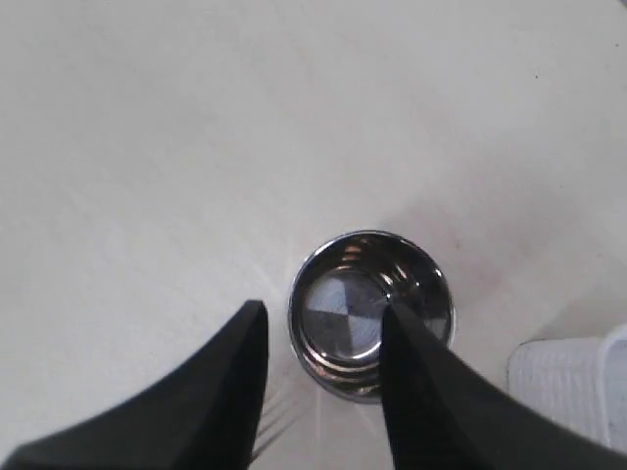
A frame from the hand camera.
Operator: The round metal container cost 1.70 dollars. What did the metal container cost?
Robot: It cost 1.70 dollars.
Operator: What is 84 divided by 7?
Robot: 12
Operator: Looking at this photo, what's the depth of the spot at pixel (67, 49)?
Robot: 28.3 cm
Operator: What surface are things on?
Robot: They are on a plain, pale, whitish surface.
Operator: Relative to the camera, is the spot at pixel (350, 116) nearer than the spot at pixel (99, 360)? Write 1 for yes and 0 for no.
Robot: 0
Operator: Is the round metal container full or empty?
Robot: It looks empty.
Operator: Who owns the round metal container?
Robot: Can't tell from the photo.
